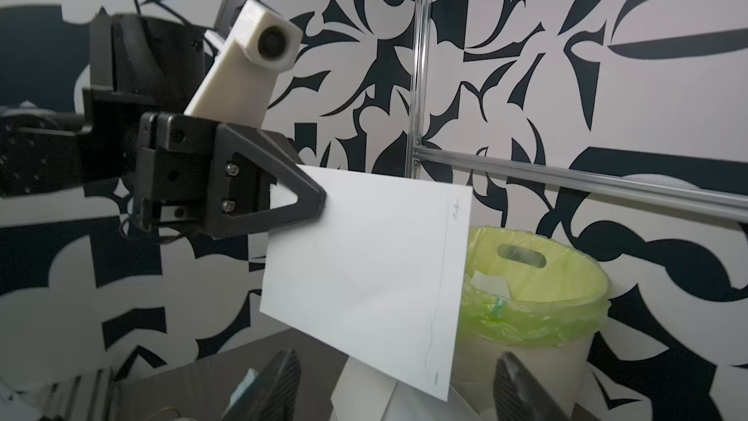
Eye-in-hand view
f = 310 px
Prompt: Under 100 millimetres from my fingertips to the sheet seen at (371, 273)?
Response: Yes.

